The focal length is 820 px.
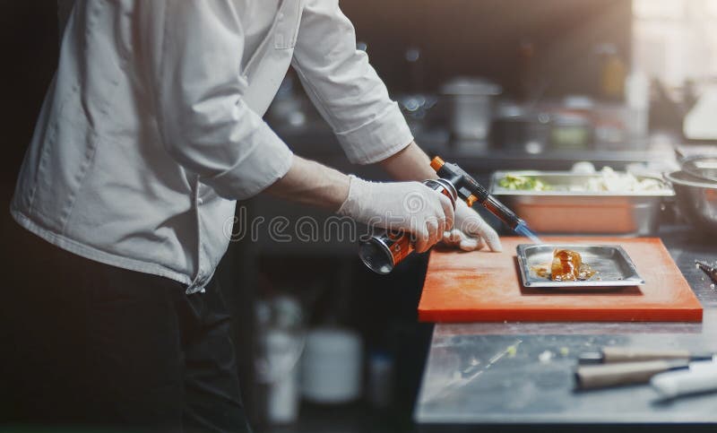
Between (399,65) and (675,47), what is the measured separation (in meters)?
1.26

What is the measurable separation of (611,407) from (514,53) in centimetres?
269

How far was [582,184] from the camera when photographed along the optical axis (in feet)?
6.13

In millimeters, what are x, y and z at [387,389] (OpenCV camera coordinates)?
(106, 631, 2990)

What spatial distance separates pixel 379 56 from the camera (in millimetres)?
3426

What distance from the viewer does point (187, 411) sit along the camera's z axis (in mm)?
1536

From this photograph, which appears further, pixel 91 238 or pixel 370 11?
pixel 370 11

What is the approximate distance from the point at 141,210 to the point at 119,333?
7.7 inches

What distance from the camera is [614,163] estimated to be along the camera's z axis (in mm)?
2773

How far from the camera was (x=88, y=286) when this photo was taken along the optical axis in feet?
4.14

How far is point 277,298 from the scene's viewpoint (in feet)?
10.1

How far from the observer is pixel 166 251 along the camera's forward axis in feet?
4.32

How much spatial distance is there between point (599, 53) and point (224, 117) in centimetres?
253

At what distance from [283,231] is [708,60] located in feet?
6.78

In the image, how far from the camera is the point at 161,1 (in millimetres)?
1133

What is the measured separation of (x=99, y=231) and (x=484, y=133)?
2027 millimetres

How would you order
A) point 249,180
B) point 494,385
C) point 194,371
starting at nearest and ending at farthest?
1. point 494,385
2. point 249,180
3. point 194,371

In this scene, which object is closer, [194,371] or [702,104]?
[194,371]

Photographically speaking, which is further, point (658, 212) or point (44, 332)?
point (658, 212)

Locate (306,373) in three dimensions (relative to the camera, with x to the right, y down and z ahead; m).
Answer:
(-0.19, 0.57, 2.98)

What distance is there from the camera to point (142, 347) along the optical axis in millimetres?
1303

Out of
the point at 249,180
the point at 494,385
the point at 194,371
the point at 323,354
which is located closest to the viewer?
the point at 494,385

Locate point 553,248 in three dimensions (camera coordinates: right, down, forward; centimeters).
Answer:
(37, 6, 154)
